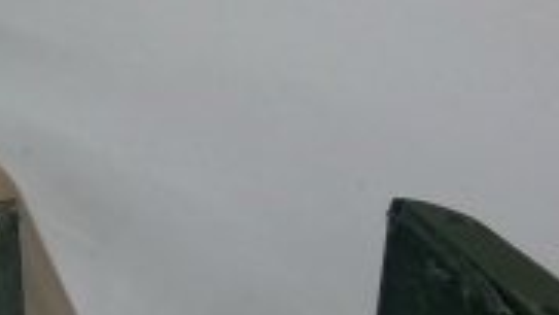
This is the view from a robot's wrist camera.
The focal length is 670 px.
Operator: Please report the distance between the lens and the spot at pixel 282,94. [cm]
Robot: 29.4
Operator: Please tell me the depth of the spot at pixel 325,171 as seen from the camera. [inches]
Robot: 10.2
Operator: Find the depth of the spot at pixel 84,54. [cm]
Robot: 32.1
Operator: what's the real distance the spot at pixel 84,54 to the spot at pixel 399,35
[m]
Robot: 0.147
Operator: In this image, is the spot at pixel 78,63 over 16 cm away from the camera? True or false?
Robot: True
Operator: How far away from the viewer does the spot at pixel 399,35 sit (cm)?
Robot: 32.4
